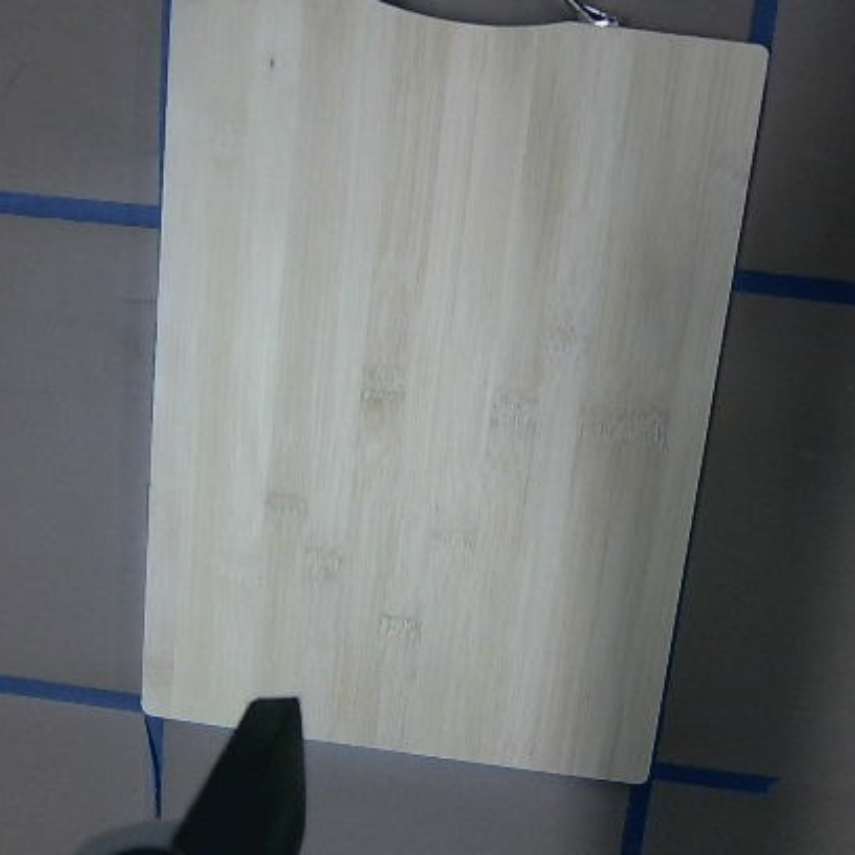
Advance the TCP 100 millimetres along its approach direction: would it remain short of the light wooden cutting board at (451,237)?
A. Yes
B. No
A
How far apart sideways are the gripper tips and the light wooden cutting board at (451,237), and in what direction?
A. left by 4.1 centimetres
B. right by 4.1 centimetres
A
